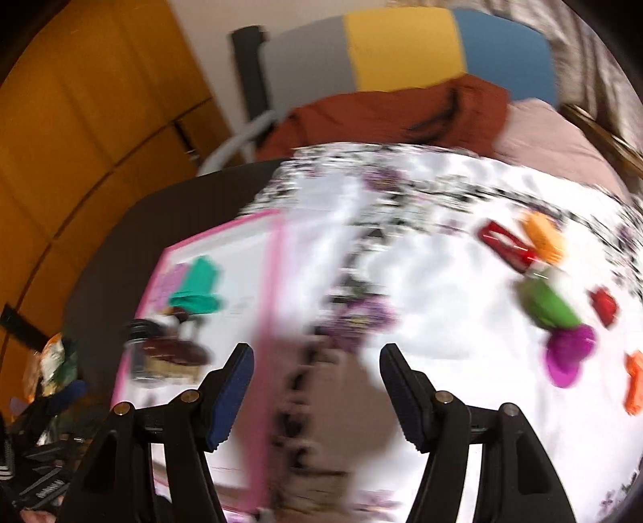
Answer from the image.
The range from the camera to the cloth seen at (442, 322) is 0.183 metres.
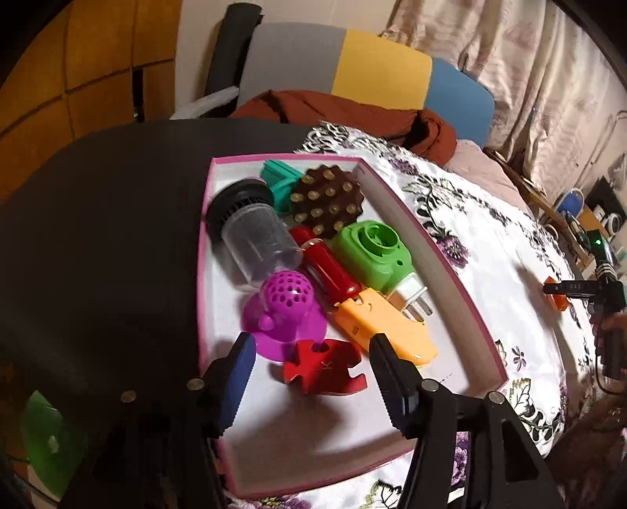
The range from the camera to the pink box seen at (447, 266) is 0.185 metres.
